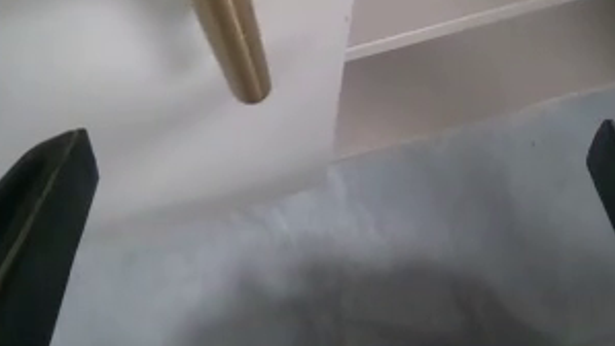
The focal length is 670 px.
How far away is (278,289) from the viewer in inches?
28.54

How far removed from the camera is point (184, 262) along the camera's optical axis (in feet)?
2.379

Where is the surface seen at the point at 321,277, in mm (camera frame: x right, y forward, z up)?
(15, 728, -112)

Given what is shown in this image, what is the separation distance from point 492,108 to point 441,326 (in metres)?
0.246

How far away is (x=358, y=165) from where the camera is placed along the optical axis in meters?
0.744

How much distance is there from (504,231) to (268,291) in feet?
0.872

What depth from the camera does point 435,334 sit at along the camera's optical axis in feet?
2.372

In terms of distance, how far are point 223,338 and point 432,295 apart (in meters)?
0.231

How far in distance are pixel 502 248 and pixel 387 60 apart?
254 millimetres

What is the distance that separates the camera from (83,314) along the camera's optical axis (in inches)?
28.21

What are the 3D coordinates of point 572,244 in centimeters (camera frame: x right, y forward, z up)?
(28.9, 73.6, -7.8)

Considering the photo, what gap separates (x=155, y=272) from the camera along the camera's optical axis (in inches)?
28.46

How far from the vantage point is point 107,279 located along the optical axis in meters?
0.721

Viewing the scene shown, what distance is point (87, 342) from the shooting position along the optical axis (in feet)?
2.339

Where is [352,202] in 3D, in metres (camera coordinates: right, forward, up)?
(0.049, 0.737, -0.033)

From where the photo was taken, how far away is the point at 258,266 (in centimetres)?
72.7

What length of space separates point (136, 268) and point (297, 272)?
0.570 ft

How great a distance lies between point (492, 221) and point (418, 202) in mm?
83
